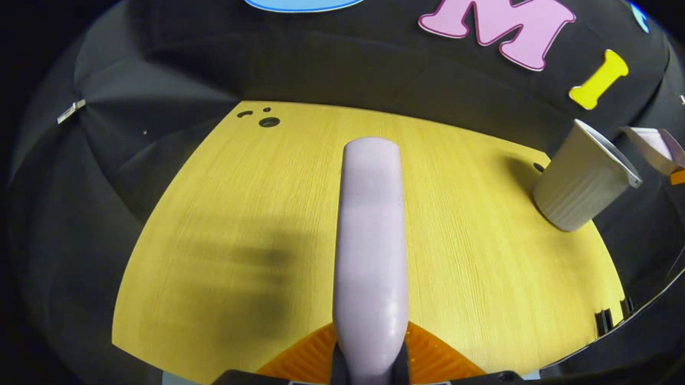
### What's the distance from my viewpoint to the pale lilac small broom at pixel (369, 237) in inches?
Estimated at 4.5 inches.

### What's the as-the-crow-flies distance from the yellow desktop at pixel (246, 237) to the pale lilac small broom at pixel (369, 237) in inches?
I get 11.5 inches.

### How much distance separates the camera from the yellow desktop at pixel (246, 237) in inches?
Roughly 13.8 inches.

